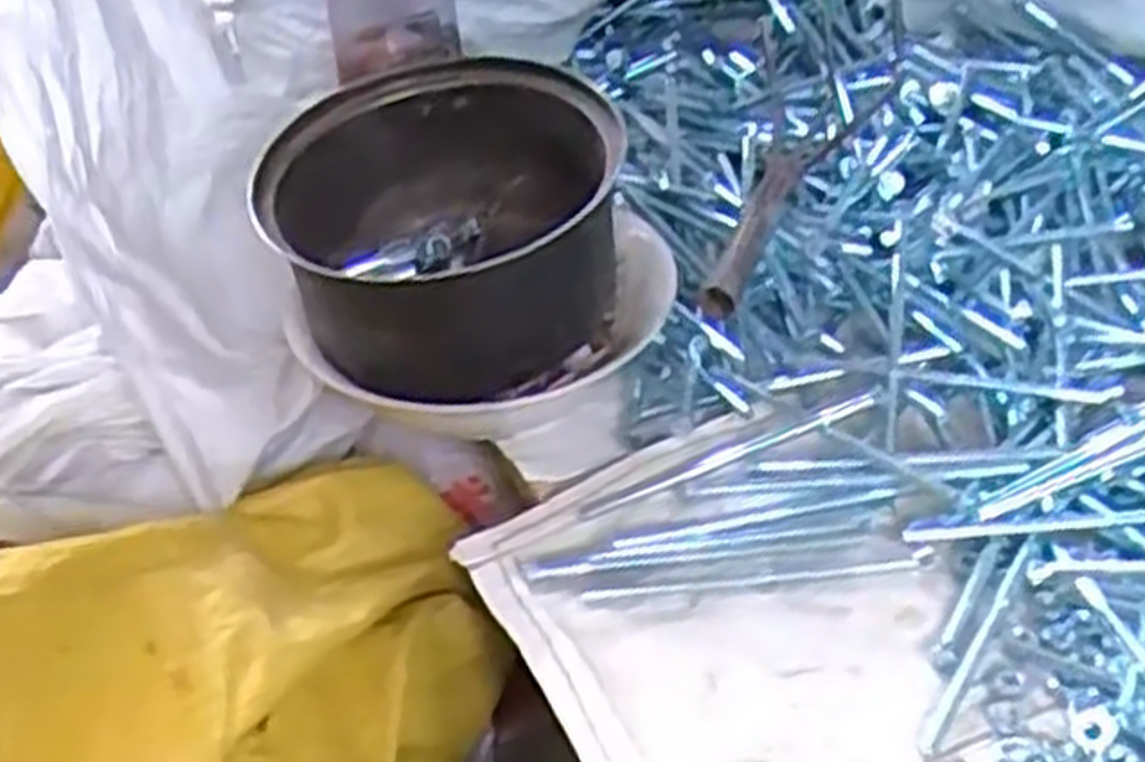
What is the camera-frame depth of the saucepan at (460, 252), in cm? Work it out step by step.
Edge pixels: (248, 212), (615, 212)
Real span parallel to the image plane ≈ 18.5 cm
Apparent span = 615 - 248 = 367 px
Focal length ≈ 1260 px
Distance = focal length × real span / apparent span = 1260 × 18.5 / 367 = 63.5 cm
